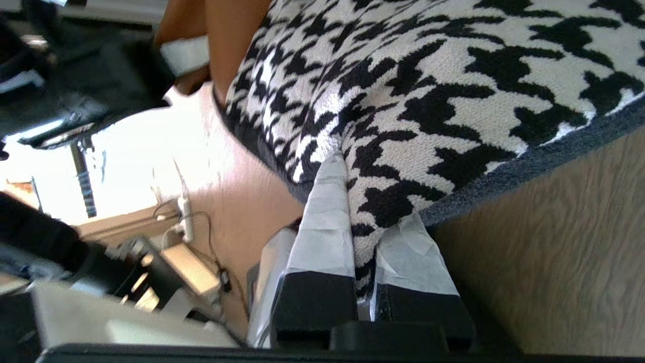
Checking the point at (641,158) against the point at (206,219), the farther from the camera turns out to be the point at (206,219).
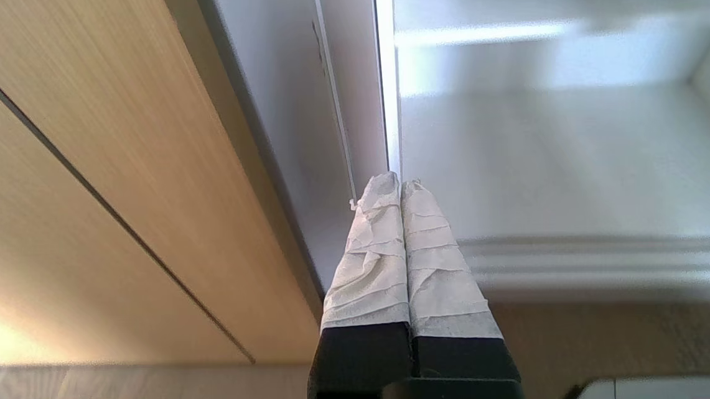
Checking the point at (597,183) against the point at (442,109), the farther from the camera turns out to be the point at (442,109).
